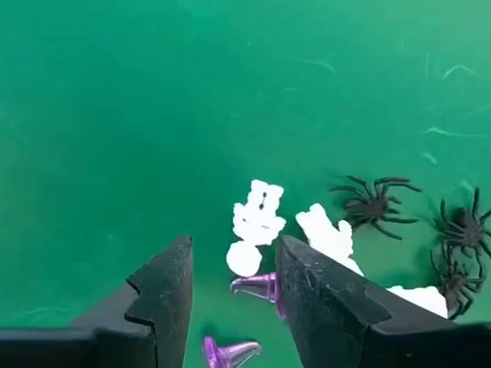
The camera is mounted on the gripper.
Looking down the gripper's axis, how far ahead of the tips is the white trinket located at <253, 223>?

27 millimetres

